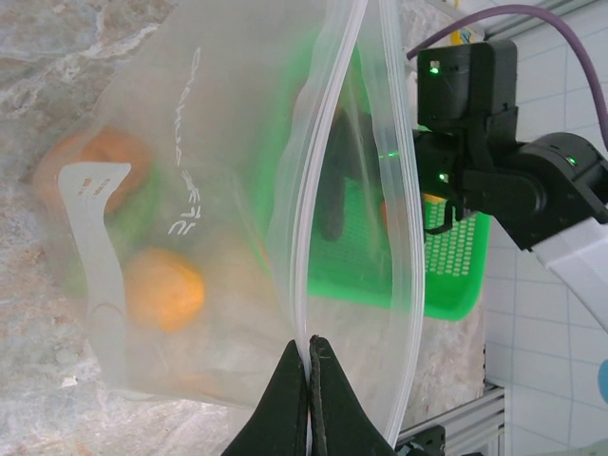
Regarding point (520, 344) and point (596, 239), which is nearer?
point (596, 239)

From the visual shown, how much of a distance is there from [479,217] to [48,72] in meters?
0.539

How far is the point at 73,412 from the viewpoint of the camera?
32.2 cm

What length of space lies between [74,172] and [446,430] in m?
0.679

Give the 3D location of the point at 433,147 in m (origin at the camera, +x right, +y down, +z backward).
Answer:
(0.108, -0.067, -0.306)

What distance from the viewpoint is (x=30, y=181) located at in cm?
30.7

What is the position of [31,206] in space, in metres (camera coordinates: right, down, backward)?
(-0.226, -0.019, -0.307)

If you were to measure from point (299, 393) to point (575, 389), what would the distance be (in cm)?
80.1

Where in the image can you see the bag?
(189, 191)

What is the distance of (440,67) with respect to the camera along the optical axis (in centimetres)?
27.8

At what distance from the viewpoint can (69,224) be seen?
1.018 ft

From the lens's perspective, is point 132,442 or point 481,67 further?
point 132,442

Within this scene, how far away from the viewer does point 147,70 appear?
0.365 metres

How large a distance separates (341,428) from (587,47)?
2.821 ft

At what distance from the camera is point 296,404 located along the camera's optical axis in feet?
0.210

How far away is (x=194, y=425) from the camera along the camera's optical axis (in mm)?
383

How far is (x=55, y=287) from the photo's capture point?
12.43 inches

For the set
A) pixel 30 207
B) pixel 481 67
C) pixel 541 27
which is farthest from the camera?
pixel 541 27
